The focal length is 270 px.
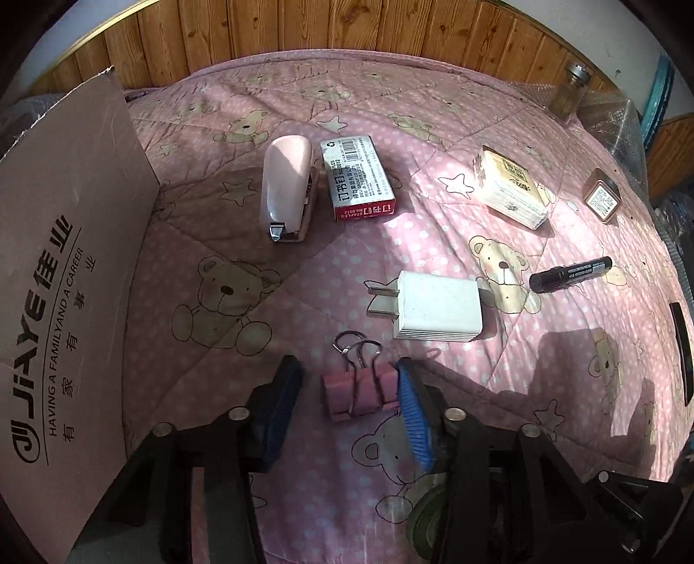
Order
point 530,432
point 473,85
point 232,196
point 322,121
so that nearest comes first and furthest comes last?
point 530,432
point 232,196
point 322,121
point 473,85

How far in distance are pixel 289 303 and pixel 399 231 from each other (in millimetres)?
81

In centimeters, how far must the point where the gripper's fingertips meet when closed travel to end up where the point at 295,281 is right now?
5.1

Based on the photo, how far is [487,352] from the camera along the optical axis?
13.1cm

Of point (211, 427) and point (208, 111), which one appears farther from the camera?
point (208, 111)

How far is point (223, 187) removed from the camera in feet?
0.56

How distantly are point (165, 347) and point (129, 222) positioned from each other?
3.48 inches

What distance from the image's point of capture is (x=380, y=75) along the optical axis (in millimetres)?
311

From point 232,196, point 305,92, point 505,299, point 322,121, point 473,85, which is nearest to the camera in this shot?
point 505,299

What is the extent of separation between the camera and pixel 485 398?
4.72 inches

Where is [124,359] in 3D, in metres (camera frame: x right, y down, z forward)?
(-0.130, 0.038, 0.112)

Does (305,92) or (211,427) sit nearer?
(211,427)

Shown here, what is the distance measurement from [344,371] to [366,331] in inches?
0.91

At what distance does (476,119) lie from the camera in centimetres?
26.7

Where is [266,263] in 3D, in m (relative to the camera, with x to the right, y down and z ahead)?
(-0.046, -0.018, 0.146)

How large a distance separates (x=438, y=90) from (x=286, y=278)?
1.276ft

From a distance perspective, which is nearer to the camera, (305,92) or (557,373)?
(557,373)

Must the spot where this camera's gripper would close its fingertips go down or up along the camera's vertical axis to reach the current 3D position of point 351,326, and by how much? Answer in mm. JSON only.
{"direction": "up", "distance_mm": 19}

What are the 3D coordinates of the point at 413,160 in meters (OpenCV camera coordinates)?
(0.056, -0.113, 0.200)

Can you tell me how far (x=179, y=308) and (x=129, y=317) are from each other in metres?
0.04

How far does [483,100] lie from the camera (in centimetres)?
32.2

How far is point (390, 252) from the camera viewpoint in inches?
6.09

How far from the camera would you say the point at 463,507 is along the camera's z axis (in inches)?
1.63

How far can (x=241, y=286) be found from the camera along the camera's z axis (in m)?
0.14

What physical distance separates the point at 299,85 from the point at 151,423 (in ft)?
1.28

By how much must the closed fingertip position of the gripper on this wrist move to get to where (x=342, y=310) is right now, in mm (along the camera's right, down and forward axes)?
(-2, -27, 6)

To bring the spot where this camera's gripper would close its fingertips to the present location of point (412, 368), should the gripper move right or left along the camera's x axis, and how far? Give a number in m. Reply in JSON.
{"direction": "right", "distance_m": 0.029}
